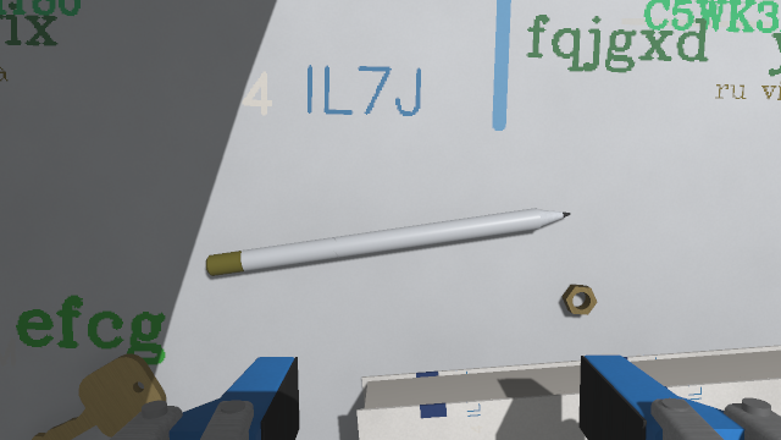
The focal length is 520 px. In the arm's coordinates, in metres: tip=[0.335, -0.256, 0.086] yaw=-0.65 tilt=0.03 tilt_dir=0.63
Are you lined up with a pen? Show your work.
Pen: pixel (381, 241)
Going straight down, the gripper lands at: (425, 330)
Error right in the picture ≈ -0.015 m
Error up in the picture ≈ 0.034 m
Picture right, in the arm's axes = (cos(yaw), sin(yaw)) = (cos(-0.65), sin(-0.65)) = (0.796, -0.605)
Picture up, in the arm's axes = (-sin(yaw), cos(yaw)) = (0.605, 0.796)
Move = error right × picture right + error up × picture up = -0.015 × (0.796, -0.605) + 0.034 × (0.605, 0.796) = (0.009, 0.036) m
Goal = tip + move = (0.335, -0.256) + (0.009, 0.036) = (0.344, -0.220) m
Length of the move = √(0.009² + 0.036²) = 0.037 m
Lined up (within 0.02 m)? 0.037 ≥ 0.02, so no
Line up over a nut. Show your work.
Nut: pixel (587, 302)
Going straight down, the gripper lands at: (425, 330)
Error right in the picture ≈ 0.057 m
Error up in the picture ≈ 0.011 m
Picture right, in the arm's axes = (cos(yaw), sin(yaw)) = (cos(-0.65), sin(-0.65)) = (0.796, -0.605)
Picture up, in the arm's axes = (-sin(yaw), cos(yaw)) = (0.605, 0.796)
Move = error right × picture right + error up × picture up = 0.057 × (0.796, -0.605) + 0.011 × (0.605, 0.796) = (0.052, -0.026) m
Goal = tip + move = (0.335, -0.256) + (0.052, -0.026) = (0.387, -0.282) m
Length of the move = √(0.052² + (-0.026)²) = 0.058 m
Lined up to begin with (within 0.02 m)? 0.058 ≥ 0.02, so no
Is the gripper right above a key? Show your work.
Key: pixel (110, 399)
Going straight down, the gripper lands at: (425, 330)
Error right in the picture ≈ -0.114 m
Error up in the picture ≈ -0.022 m
Picture right, in the arm's axes = (cos(yaw), sin(yaw)) = (cos(-0.65), sin(-0.65)) = (0.796, -0.605)
Picture up, in the arm's axes = (-sin(yaw), cos(yaw)) = (0.605, 0.796)
Move = error right × picture right + error up × picture up = -0.114 × (0.796, -0.605) + (-0.022) × (0.605, 0.796) = (-0.104, 0.051) m
Goal = tip + move = (0.335, -0.256) + (-0.104, 0.051) = (0.231, -0.205) m
Length of the move = √((-0.104)² + 0.051²) = 0.116 m
Lined up (within 0.02 m)? 0.116 ≥ 0.02, so no
